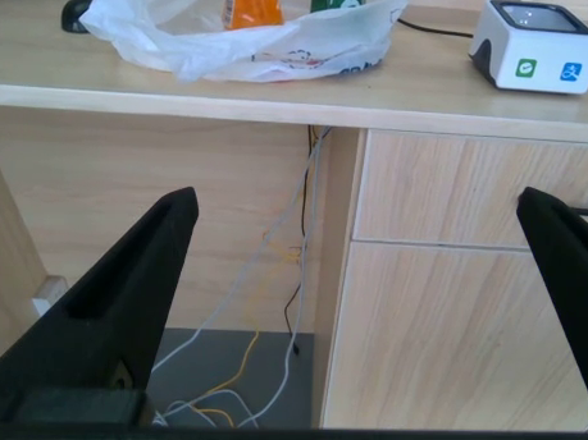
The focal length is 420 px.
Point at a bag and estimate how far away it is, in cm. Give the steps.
Pixel: (295, 49)
Edges: (90, 30), (390, 30)
Size in pixels = 390 - 90 = 300 px
Real size: about 28.6 cm
Depth = focal length * real size / size in pixels = 420 * 28.6 / 300 = 40.0 cm
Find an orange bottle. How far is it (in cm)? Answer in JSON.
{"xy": [251, 3], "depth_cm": 44.3}
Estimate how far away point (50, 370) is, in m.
0.07
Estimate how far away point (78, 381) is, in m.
0.07
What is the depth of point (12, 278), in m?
1.00
